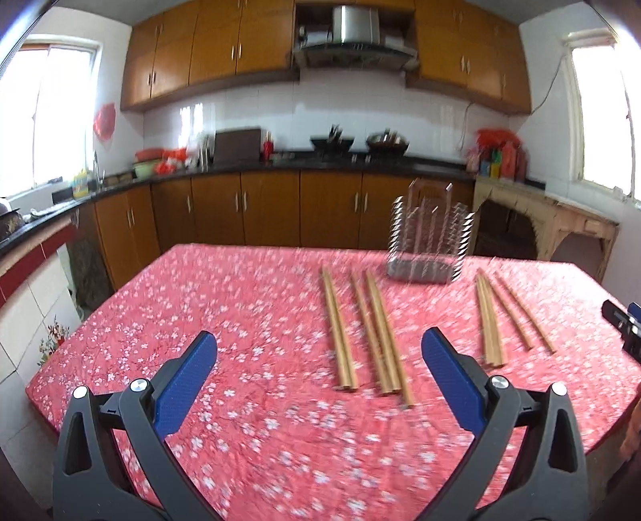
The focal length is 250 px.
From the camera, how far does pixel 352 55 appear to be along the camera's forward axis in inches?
51.10

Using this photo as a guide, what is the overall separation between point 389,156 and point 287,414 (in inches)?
69.32

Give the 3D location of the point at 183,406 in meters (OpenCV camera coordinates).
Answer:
(-0.053, 0.057, 0.072)

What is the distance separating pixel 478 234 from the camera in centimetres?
138.7

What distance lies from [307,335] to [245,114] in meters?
2.12

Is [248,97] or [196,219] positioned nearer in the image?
[196,219]

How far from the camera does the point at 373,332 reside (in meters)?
0.30

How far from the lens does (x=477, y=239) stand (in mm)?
1408

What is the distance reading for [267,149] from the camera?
184.0 centimetres

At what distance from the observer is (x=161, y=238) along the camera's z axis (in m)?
1.67

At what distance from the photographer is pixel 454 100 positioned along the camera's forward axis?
64.25 inches

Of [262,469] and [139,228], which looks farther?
[139,228]

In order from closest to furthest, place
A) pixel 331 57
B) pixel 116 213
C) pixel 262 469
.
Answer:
1. pixel 262 469
2. pixel 116 213
3. pixel 331 57

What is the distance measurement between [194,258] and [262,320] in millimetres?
270

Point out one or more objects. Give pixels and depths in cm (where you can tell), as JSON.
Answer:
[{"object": "wire utensil basket", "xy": [431, 241]}, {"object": "red floral tablecloth", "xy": [240, 321], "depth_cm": 31.6}]

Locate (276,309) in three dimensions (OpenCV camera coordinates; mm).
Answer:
(-62, 70, 346)

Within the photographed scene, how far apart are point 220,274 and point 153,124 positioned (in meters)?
2.48

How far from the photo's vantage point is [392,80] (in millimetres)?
1624
